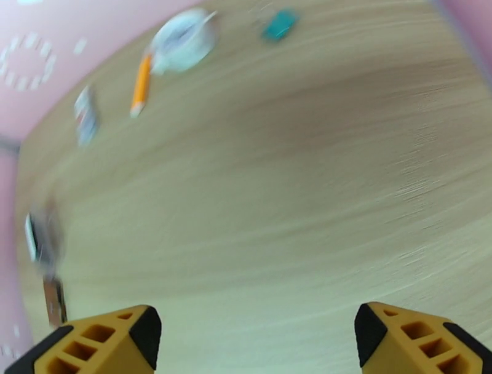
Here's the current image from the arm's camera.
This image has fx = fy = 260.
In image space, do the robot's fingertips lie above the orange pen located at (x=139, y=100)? no
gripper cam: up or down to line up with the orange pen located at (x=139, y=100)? up
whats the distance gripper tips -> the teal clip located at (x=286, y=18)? 34.4 centimetres
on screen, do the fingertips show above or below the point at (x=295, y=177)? below
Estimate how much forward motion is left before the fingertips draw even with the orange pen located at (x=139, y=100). 30.6 centimetres
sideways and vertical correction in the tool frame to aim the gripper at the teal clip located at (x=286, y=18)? right 4.0 centimetres, up 16.2 centimetres
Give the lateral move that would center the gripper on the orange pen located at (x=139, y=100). left 17.4 centimetres
